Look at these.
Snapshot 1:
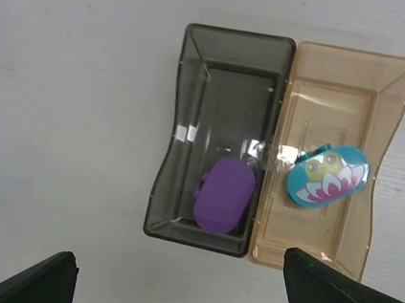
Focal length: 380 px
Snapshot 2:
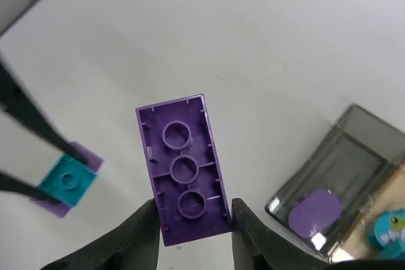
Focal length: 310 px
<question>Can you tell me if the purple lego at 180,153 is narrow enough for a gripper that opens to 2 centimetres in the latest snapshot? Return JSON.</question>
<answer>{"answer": false}</answer>
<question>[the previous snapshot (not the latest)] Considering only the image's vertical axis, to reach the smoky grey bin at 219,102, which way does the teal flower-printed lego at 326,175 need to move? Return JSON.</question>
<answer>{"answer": "up"}</answer>
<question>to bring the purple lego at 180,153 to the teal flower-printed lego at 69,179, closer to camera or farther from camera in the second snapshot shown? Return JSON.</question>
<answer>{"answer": "farther"}</answer>
